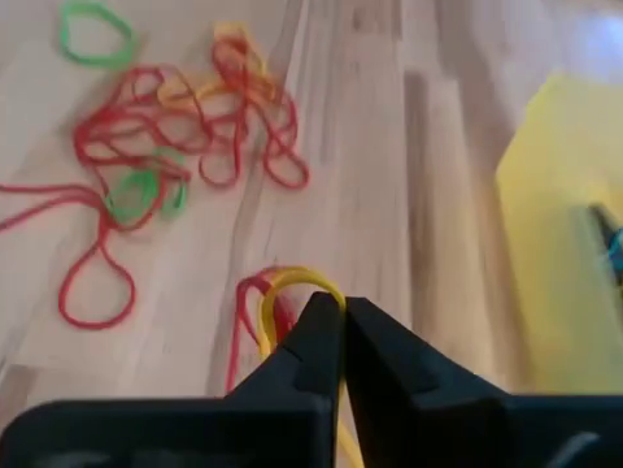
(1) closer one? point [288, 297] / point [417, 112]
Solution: Point [288, 297] is closer to the camera.
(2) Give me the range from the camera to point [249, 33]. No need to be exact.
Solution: It's roughly 13 in from the lens.
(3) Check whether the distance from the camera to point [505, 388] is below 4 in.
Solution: No
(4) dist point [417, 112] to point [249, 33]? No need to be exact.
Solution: Just about 6 in.
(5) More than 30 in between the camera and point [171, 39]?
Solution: No
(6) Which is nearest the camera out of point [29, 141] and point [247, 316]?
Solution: Should be point [247, 316].
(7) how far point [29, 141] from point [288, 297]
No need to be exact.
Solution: They're about 7 in apart.
